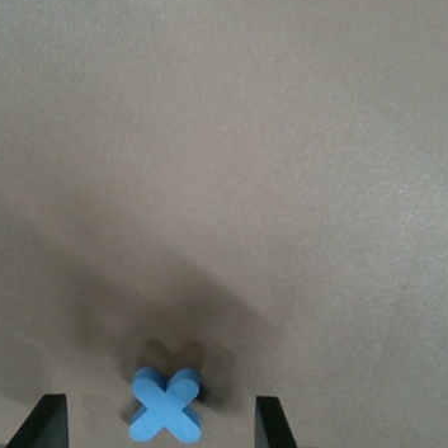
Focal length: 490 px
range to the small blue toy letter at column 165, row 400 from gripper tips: 1.5 centimeters
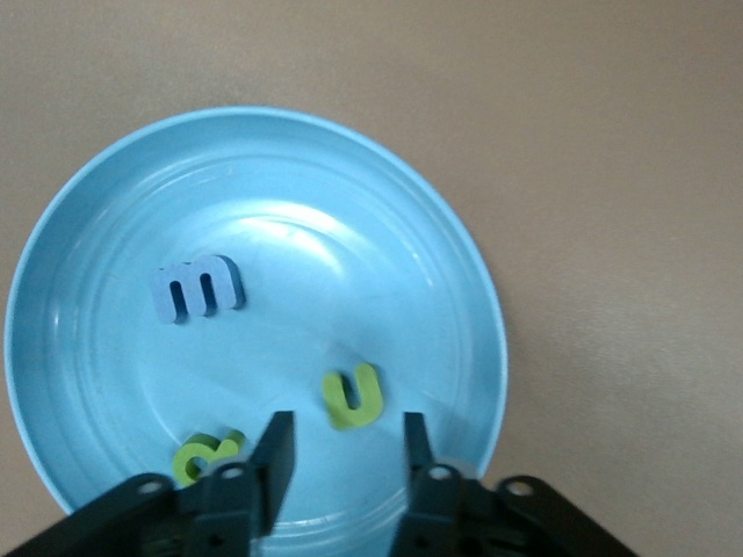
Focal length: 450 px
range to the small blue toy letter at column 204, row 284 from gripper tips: 8.8 centimeters
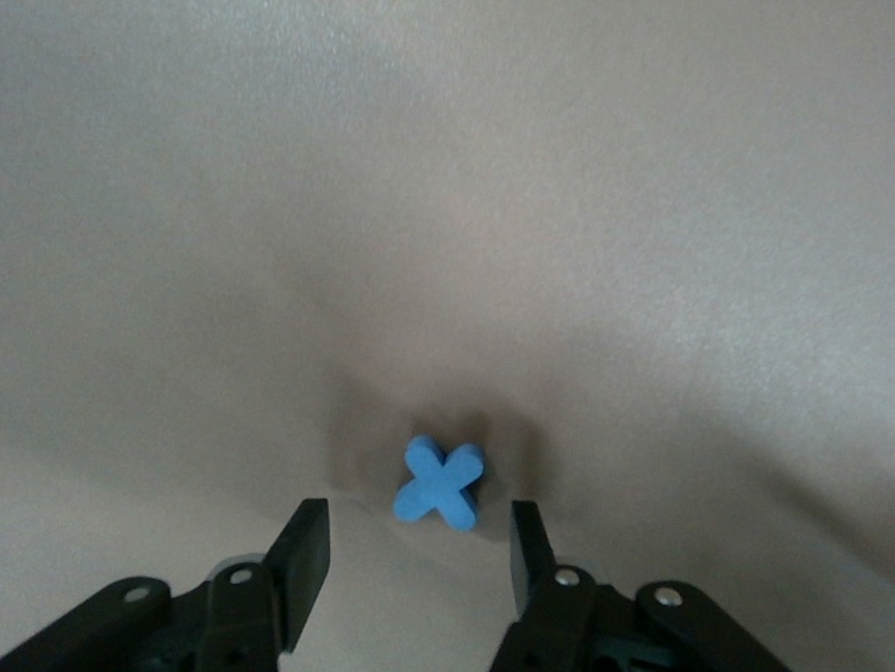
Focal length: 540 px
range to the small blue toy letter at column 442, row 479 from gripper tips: 3.0 centimeters
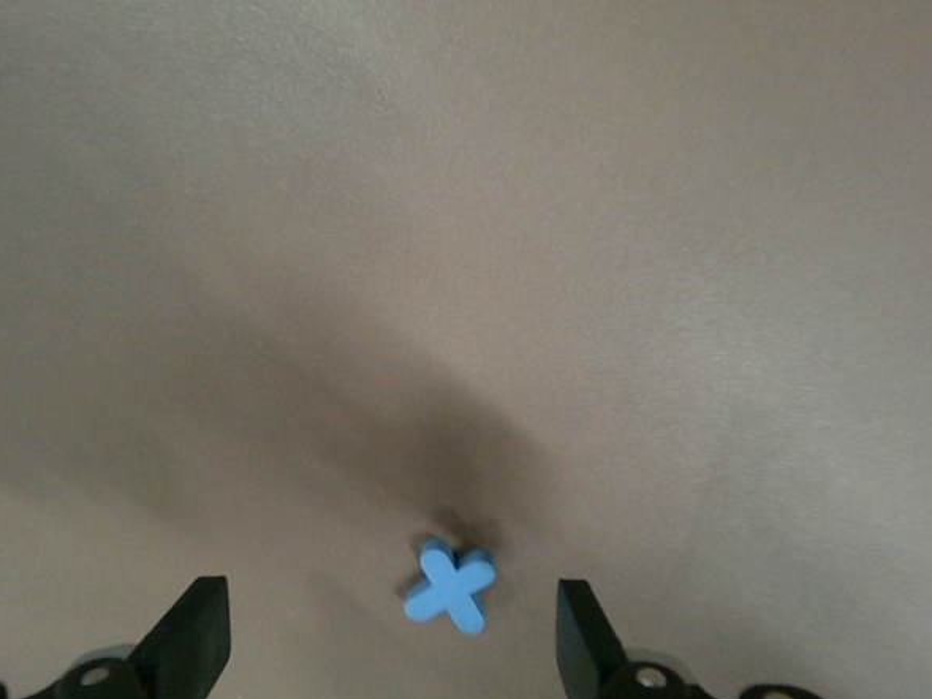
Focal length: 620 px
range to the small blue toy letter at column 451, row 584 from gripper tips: 2.2 centimeters
